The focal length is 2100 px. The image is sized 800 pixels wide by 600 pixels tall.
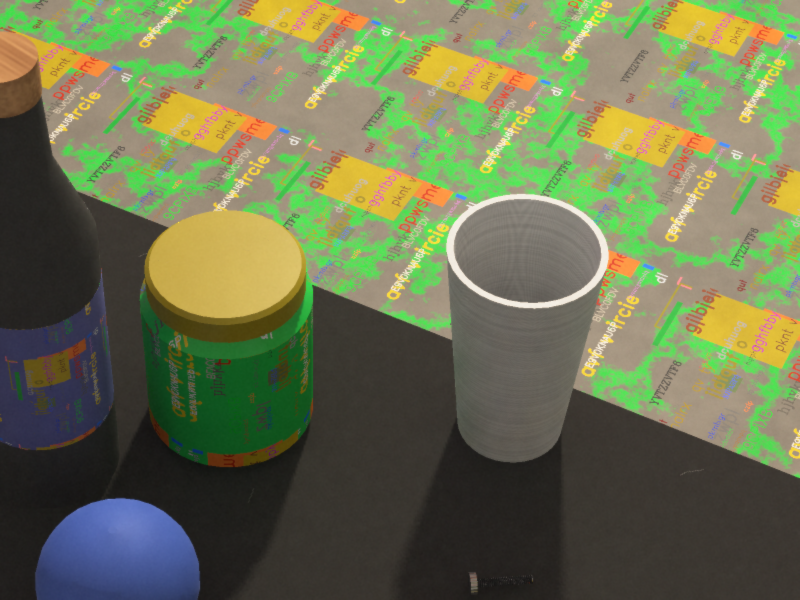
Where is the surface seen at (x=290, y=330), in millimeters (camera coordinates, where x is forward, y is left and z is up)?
(893, 47, -13)

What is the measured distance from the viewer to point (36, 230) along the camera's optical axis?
815mm

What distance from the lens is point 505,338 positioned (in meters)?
0.879

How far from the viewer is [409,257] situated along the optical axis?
2139 mm

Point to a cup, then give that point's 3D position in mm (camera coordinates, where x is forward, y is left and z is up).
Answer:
(514,339), at (878, -48, -17)

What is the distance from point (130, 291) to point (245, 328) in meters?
0.156

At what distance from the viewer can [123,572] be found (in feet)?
2.703

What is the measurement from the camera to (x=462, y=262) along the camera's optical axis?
0.909 m

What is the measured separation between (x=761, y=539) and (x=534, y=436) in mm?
109

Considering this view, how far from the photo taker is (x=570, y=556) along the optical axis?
2.996 feet

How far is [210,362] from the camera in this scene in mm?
885

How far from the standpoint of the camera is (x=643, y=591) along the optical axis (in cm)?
90.1

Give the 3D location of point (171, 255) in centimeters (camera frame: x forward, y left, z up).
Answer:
(89.7, 9.8, 1.9)

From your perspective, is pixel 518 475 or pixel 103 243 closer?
pixel 518 475

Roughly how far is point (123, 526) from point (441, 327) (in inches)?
49.17

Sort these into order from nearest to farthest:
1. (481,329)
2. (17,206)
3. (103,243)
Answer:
(17,206)
(481,329)
(103,243)

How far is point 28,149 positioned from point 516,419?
0.839 ft

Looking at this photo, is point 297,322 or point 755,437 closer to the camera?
point 297,322
